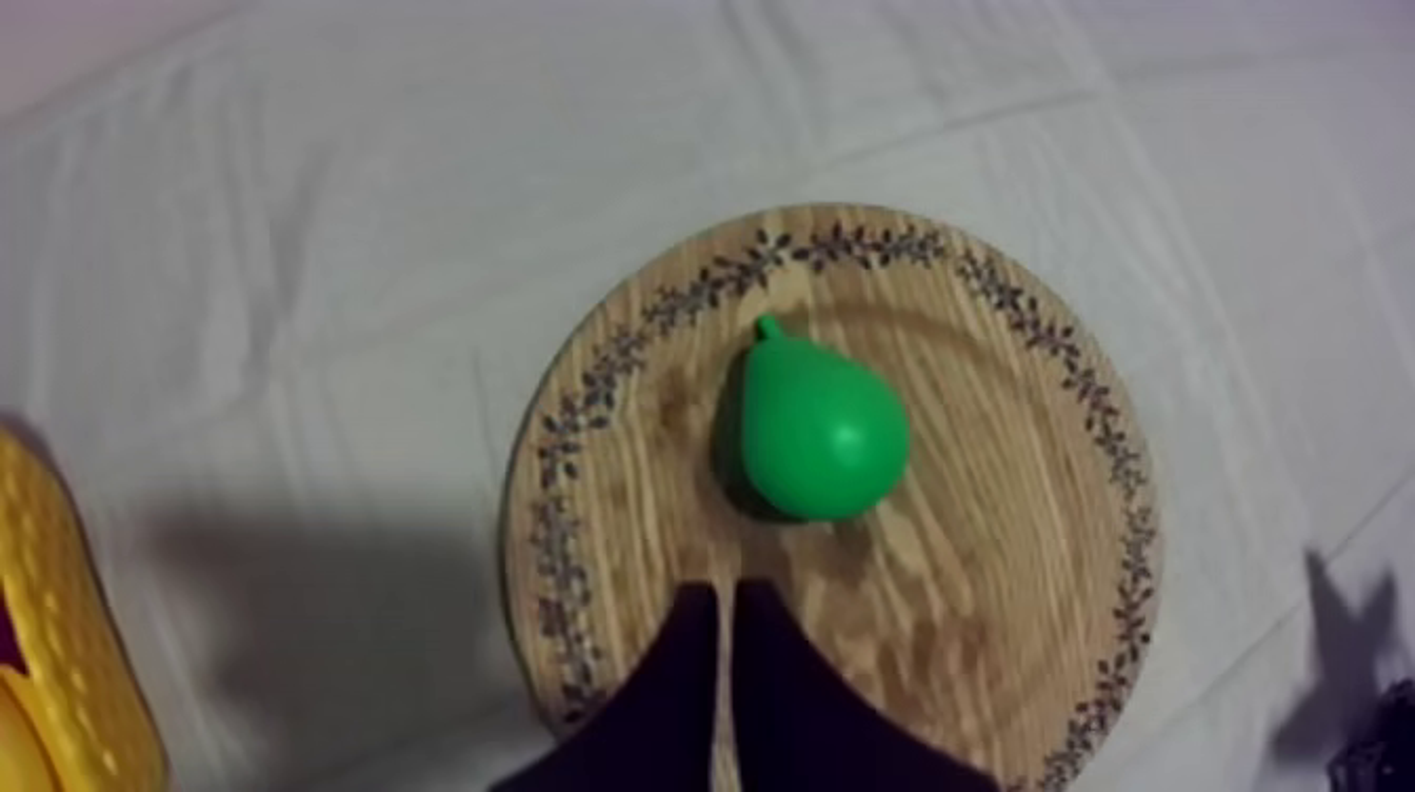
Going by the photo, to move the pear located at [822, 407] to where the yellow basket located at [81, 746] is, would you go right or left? Left.
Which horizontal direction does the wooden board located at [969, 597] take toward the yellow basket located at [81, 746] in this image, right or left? Left.
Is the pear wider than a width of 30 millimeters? Yes.
